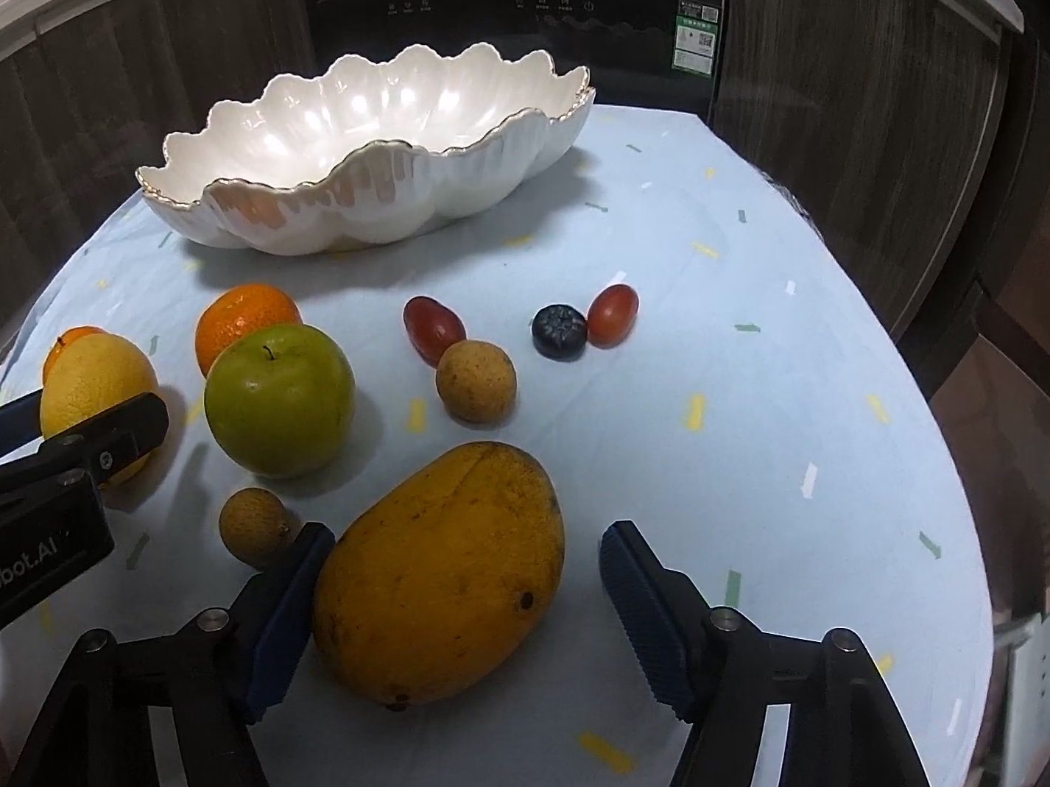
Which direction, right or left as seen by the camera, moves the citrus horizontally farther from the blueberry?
left
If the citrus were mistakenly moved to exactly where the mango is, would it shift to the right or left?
right
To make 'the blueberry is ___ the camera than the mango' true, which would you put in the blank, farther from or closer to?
farther from
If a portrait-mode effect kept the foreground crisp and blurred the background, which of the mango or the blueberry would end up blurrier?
the blueberry
